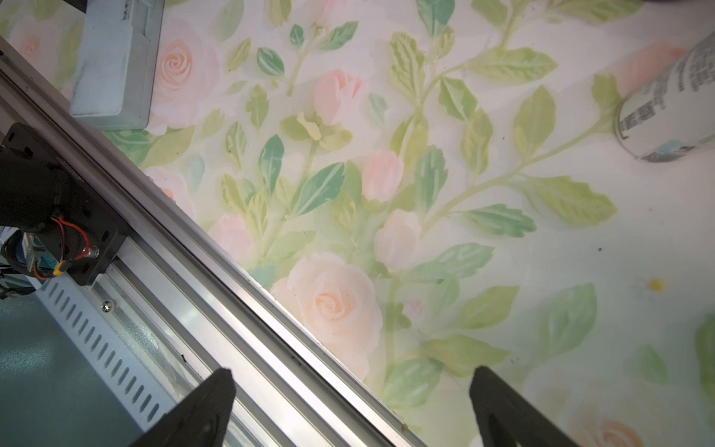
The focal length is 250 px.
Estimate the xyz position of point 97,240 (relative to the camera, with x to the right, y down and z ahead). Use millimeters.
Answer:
(-238, 6, 234)

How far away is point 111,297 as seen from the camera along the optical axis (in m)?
0.23

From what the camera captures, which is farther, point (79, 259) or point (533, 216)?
point (79, 259)

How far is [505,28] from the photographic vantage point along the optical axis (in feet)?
0.62

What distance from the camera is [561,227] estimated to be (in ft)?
0.56

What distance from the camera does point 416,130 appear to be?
0.643ft

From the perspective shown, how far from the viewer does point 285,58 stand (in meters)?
0.23

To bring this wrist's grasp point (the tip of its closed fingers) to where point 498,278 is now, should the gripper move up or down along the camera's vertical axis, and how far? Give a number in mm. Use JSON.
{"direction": "up", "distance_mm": 21}

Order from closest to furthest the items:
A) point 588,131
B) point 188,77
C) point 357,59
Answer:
point 588,131 → point 357,59 → point 188,77

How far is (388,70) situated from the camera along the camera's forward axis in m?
0.20

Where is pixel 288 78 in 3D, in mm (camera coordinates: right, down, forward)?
(-56, -129, 223)

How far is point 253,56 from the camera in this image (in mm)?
232

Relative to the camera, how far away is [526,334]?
0.553 feet

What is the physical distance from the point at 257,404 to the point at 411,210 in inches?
7.38

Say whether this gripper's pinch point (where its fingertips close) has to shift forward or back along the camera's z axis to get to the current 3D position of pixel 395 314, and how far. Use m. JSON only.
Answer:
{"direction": "forward", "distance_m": 0.092}

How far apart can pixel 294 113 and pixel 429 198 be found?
5.29 inches

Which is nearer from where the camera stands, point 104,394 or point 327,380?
point 327,380

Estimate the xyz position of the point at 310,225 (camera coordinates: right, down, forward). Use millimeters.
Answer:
(-34, -5, 206)

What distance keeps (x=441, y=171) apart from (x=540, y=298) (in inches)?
4.15

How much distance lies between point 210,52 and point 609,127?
33.4 centimetres

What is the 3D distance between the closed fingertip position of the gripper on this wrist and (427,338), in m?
0.10

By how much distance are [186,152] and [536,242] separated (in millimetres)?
303

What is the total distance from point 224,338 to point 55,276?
17.5 centimetres

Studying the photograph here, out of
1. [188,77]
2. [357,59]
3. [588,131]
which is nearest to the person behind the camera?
[588,131]

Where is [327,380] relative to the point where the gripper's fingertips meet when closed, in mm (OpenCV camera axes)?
(-19, 57, 100)

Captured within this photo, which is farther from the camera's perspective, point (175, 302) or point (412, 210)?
point (175, 302)

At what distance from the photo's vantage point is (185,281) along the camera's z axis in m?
0.22
